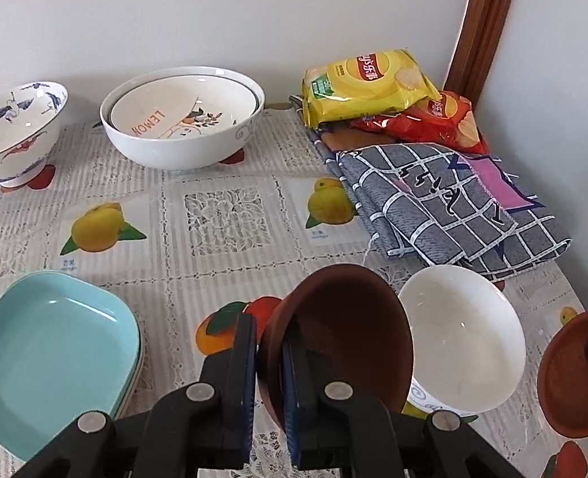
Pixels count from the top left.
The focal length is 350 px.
(1) depth from camera for the spot at (188, 217)
Give it in cm.
Solution: 34 centimeters
(2) depth from camera for the spot at (417, 125)
Give it in cm.
Solution: 45 centimeters
(3) depth from camera for the spot at (476, 164)
Give it in cm.
Solution: 41 centimeters
(4) depth from camera for the spot at (122, 376)
Give it in cm.
Solution: 22 centimeters
(5) depth from camera for the spot at (499, 137)
Give it in cm.
Solution: 57 centimeters
(6) depth from camera for the spot at (271, 13)
Give it in cm.
Solution: 43 centimeters
(7) Is the spot at (249, 418) more than 11 centimeters from where the picture was taken? Return a boolean.
Solution: false
